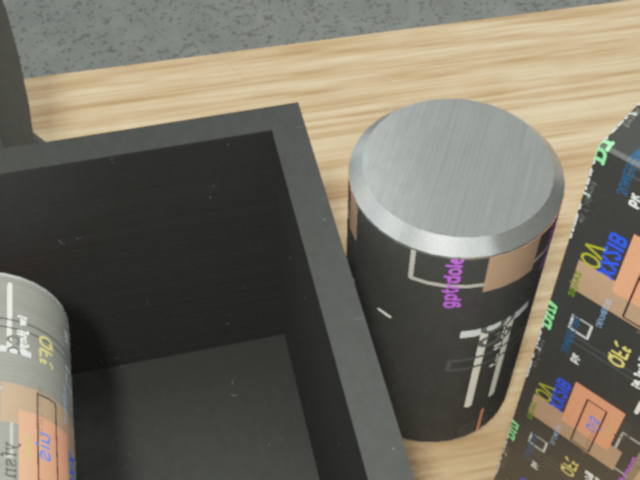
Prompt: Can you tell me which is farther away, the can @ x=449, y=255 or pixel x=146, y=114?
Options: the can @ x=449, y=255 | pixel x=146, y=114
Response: pixel x=146, y=114

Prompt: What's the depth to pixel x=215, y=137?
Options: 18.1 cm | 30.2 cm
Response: 30.2 cm

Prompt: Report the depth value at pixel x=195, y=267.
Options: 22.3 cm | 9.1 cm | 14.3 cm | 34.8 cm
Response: 34.8 cm

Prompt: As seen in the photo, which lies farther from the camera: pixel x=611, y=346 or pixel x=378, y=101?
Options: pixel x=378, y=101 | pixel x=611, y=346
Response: pixel x=378, y=101

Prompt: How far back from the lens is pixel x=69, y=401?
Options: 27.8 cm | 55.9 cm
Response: 27.8 cm

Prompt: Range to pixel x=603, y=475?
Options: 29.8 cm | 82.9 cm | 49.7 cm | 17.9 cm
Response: 29.8 cm

